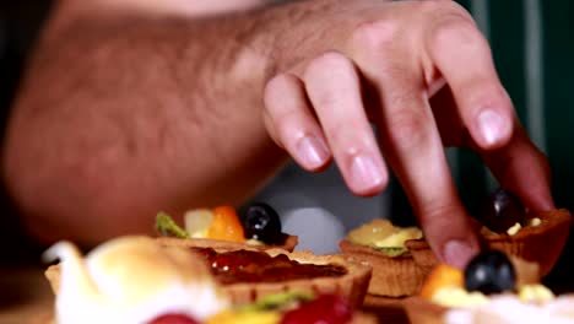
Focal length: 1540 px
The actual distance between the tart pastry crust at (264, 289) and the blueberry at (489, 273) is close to 77 mm.
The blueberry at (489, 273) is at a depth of 510 mm.
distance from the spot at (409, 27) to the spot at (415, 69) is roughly 21 mm
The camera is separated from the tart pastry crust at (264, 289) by 524 mm.
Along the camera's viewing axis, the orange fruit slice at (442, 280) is 552 mm out.
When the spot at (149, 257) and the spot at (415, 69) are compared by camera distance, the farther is the spot at (415, 69).
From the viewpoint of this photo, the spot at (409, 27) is 649 mm away.
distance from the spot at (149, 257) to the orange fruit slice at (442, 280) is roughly 127 mm
